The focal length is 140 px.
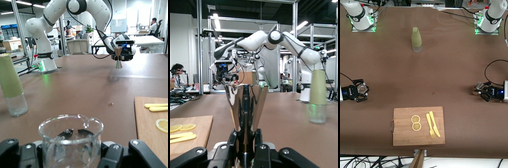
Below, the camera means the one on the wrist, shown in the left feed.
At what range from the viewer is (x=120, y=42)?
76.7cm

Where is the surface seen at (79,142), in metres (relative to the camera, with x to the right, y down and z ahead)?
(-0.004, 0.044, 0.102)

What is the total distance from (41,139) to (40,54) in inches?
30.67

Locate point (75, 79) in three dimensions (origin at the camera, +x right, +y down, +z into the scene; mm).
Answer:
(-55, -31, 890)

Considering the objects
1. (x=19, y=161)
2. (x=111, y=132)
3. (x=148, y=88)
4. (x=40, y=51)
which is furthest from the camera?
(x=40, y=51)

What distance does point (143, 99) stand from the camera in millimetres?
545

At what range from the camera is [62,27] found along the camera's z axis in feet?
5.345

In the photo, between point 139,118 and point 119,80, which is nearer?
point 139,118

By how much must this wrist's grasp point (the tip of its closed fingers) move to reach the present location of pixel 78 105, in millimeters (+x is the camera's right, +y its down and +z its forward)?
(-16, 32, 416)

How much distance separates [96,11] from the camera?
0.918 m

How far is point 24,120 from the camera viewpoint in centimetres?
51.0

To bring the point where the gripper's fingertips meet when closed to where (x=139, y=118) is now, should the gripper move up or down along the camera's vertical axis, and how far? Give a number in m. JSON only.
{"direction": "down", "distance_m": 0.053}

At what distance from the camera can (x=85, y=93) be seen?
683 mm

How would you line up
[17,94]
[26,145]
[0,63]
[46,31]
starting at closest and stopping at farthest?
[26,145], [0,63], [17,94], [46,31]

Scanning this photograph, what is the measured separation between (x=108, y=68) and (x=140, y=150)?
0.969 metres

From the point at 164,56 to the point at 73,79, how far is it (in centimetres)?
97.1

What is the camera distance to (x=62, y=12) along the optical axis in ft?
3.048

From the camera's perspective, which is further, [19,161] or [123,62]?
[123,62]

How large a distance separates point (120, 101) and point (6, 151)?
53.0 cm

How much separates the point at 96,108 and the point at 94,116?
55 millimetres

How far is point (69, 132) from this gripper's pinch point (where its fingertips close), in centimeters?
4.1

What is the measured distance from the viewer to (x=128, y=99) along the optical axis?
59.2 centimetres

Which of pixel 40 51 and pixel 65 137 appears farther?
pixel 40 51

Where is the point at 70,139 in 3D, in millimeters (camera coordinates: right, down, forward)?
(-12, 49, 119)

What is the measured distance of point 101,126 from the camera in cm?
16.4

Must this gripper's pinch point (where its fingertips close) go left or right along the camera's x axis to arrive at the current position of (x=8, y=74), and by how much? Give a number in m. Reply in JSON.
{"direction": "left", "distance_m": 0.261}

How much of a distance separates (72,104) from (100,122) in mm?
393
